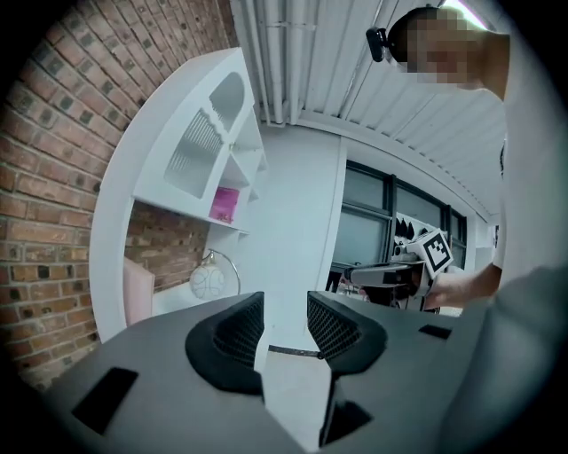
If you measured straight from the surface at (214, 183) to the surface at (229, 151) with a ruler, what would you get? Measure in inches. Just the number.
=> 6.4
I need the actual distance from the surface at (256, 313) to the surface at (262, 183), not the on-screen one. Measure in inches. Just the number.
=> 47.9
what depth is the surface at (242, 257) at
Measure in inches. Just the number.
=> 43.8
